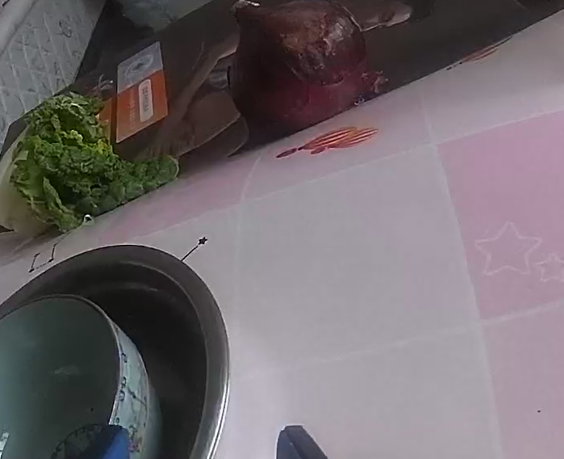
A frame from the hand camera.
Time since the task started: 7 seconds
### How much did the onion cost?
I can't tell from the photo.

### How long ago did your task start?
My task started 7 seconds ago.

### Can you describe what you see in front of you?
I see a table covered in a pink and white checked cloth with star patterns. A metal bowl holding a pale green-blue cup or bowl is at the lower left, and a red onion and some leafy greens sit towards the back on a dark printed surface.

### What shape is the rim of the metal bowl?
The rim of the metal bowl looks round.

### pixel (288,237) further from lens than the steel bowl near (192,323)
Yes.

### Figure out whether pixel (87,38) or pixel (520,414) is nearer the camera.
pixel (520,414)

